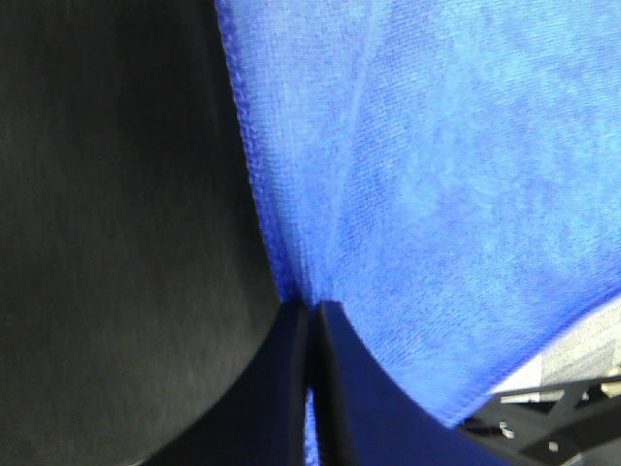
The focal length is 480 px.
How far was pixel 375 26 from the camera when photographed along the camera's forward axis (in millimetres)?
168

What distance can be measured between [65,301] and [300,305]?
0.083 m

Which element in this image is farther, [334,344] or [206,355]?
[206,355]

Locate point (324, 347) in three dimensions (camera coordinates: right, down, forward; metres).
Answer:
(0.003, 0.026, 0.094)

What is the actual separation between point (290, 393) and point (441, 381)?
15.8 cm

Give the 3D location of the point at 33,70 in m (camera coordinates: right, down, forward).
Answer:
(-0.075, -0.039, 0.133)

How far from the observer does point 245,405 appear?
0.243 ft

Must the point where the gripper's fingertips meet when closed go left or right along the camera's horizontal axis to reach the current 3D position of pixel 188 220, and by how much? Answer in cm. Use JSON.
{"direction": "left", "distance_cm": 4.1}

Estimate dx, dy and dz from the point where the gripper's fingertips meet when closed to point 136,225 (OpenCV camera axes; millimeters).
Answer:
(-55, -27, 34)

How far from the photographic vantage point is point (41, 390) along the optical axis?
155mm

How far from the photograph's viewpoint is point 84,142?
14.2 cm

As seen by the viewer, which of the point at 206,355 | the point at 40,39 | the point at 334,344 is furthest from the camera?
the point at 206,355

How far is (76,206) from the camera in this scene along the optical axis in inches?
5.74

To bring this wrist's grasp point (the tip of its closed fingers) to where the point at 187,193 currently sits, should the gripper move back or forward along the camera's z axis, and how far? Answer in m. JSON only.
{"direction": "forward", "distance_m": 0.039}

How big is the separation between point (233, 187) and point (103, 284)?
0.052 metres

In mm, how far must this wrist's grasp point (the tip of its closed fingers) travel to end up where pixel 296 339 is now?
26

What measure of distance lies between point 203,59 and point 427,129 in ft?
0.301

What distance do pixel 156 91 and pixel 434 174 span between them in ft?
0.373

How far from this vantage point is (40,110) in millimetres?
136

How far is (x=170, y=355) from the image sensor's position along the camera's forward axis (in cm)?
17.2

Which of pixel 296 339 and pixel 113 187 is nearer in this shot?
pixel 296 339

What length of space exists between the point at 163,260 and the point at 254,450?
0.110 m

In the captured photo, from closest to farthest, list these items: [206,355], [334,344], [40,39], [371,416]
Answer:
[371,416], [334,344], [40,39], [206,355]

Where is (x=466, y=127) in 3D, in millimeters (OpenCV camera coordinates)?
(66, -35, 203)

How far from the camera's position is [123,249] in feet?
0.509

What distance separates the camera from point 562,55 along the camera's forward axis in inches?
8.40

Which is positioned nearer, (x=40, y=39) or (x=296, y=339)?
(x=296, y=339)
